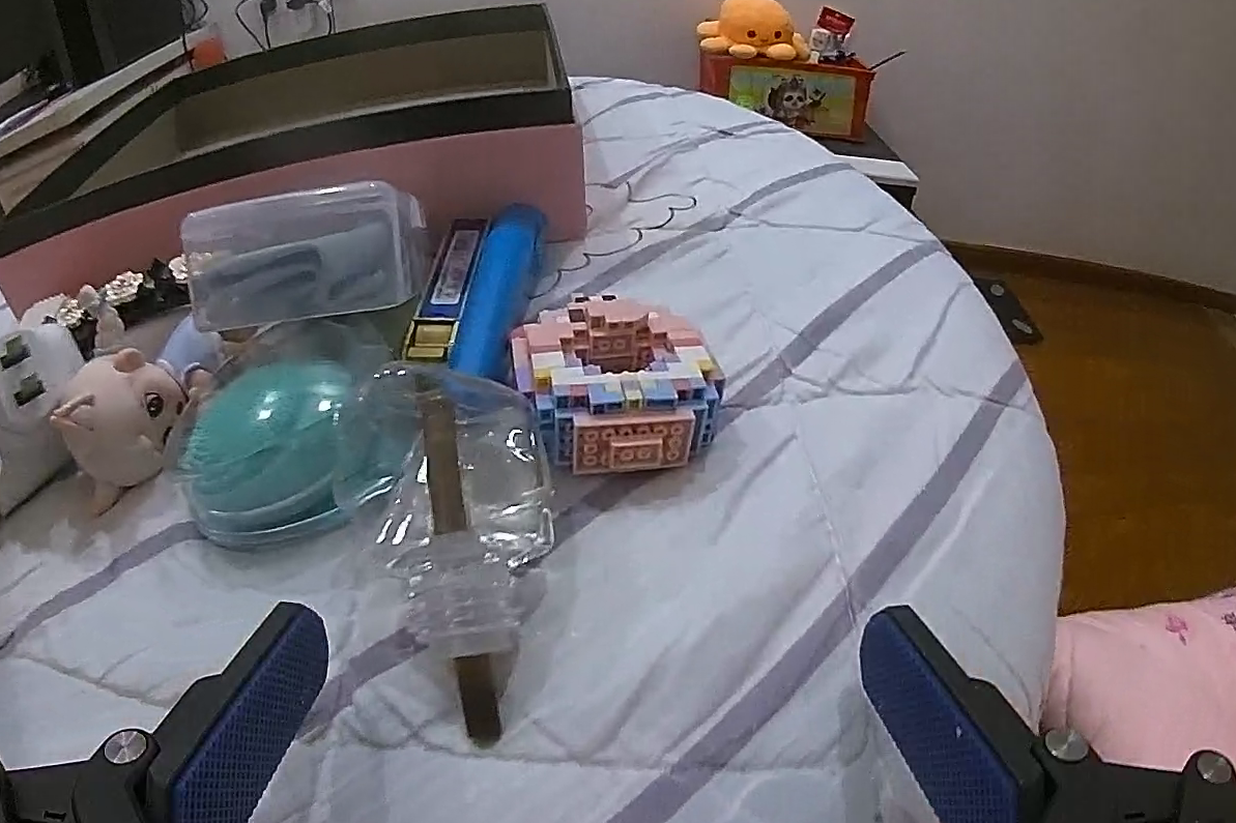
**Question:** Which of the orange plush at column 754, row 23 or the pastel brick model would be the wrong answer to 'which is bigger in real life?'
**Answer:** the pastel brick model

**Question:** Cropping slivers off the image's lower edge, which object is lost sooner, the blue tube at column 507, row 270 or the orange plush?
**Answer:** the blue tube

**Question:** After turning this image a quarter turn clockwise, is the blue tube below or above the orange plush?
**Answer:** above

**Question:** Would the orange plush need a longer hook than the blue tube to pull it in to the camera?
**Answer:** yes

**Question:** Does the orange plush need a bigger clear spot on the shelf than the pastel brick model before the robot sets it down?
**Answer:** yes

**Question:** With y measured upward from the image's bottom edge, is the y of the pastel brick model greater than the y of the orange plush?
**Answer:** no

